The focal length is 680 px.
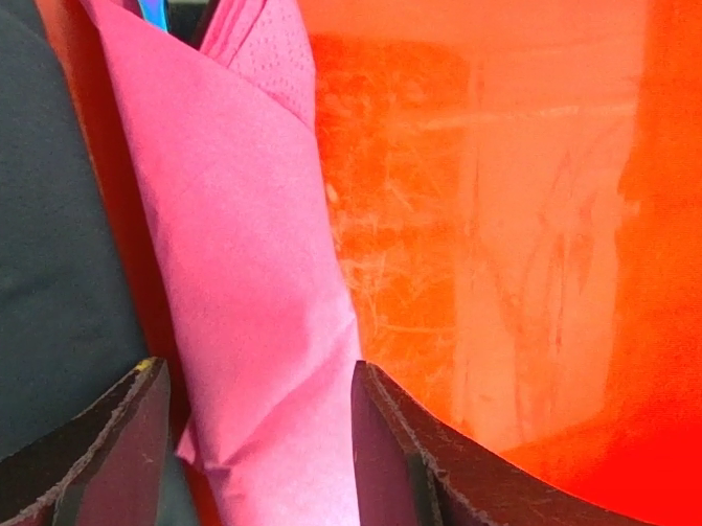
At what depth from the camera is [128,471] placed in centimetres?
9.7

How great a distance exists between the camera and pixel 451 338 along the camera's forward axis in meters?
0.21

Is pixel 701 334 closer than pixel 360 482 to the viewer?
No

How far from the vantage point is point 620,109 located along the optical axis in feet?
0.76

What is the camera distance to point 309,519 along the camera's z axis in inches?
6.38

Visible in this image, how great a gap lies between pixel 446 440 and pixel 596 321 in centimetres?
16.3

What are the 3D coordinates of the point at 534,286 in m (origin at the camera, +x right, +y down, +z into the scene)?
(0.058, 0.008, 0.227)

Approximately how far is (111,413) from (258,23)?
88mm

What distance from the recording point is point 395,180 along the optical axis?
191mm

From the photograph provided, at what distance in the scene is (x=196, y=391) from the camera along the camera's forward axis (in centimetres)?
14.7

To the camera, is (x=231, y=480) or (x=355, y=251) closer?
(x=231, y=480)

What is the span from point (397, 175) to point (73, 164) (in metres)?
0.09

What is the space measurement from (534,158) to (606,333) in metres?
0.07

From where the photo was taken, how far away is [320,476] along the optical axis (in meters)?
0.16

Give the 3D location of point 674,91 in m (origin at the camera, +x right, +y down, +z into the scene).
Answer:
(0.107, -0.057, 0.244)

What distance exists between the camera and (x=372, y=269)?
0.19 metres

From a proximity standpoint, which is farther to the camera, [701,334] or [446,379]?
[701,334]

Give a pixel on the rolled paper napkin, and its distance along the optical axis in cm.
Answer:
[245, 223], 14.4 cm
